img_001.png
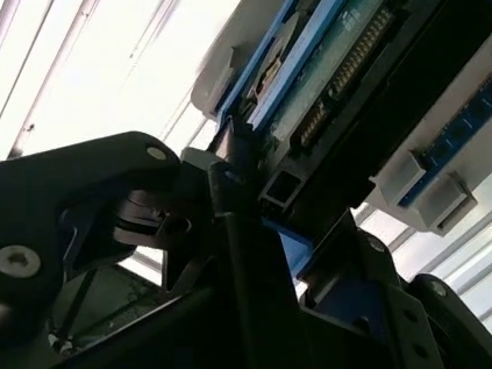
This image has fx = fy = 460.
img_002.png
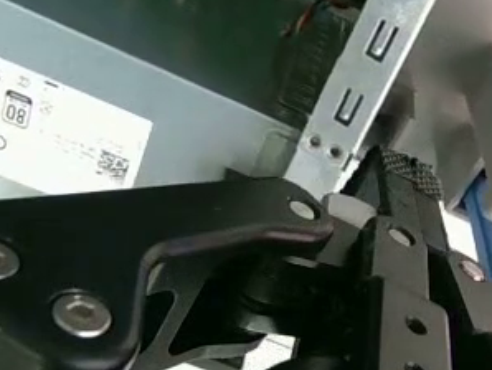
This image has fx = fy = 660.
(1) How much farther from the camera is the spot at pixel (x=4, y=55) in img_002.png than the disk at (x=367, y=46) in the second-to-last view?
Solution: 11.2 centimeters.
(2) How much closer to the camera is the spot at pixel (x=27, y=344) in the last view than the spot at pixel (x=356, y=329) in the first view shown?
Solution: 2.4 centimeters.
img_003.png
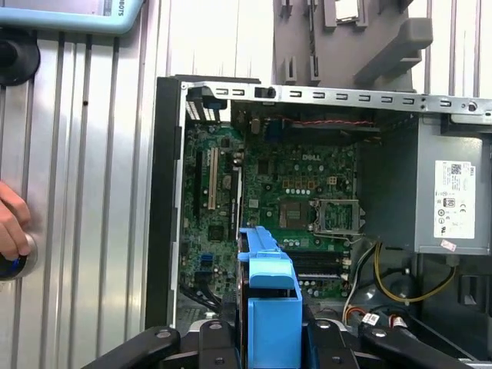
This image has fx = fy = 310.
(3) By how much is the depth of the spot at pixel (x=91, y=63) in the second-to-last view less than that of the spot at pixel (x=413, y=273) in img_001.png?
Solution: 16.6 centimeters.
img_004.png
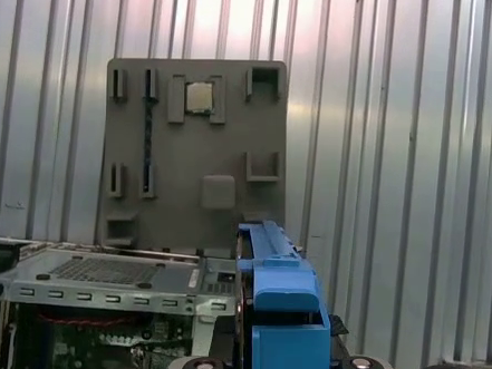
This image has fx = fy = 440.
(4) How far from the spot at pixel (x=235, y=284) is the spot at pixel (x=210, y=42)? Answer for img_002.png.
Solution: 15.4 centimeters.
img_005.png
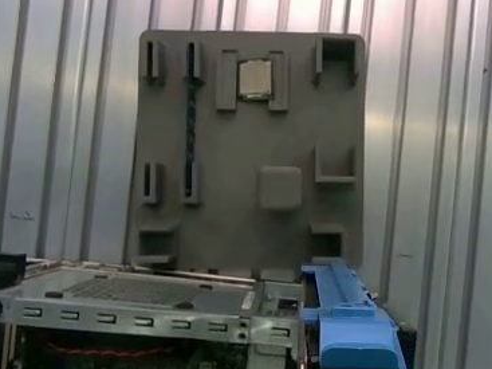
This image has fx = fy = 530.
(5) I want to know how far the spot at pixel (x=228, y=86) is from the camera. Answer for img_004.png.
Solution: 50.9 centimeters.
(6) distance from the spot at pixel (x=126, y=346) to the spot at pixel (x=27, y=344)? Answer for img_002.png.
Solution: 1.0 centimeters.
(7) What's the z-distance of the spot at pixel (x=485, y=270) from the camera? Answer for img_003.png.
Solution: 31.8 centimeters.
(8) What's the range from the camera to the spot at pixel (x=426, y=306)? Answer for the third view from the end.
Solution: 42.5 centimeters.
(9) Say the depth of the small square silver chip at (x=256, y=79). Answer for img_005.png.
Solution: 48.3 centimeters.
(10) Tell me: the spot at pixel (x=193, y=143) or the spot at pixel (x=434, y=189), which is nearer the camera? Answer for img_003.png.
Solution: The spot at pixel (x=434, y=189).
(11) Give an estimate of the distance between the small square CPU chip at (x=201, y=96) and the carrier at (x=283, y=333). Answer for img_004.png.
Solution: 40.9 centimeters.
